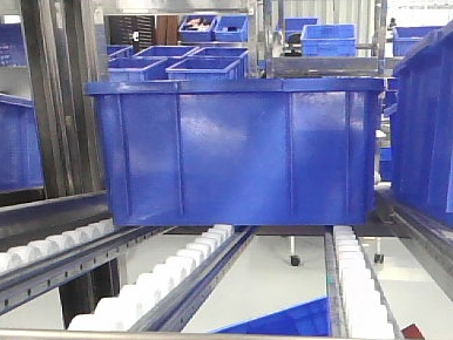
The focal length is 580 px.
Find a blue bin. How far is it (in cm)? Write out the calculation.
Position in the image: (274, 151)
Edges: (104, 155), (374, 150)
Size in the image = √((374 - 104)² + (155 - 150)²) = 270 px
True size ≈ 31.8 cm
Distance from the camera = focal length × true size / size in the image = 580 × 31.8 / 270 = 68.3 cm
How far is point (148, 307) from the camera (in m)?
0.461
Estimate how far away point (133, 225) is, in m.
0.675
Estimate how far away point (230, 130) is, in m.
0.656
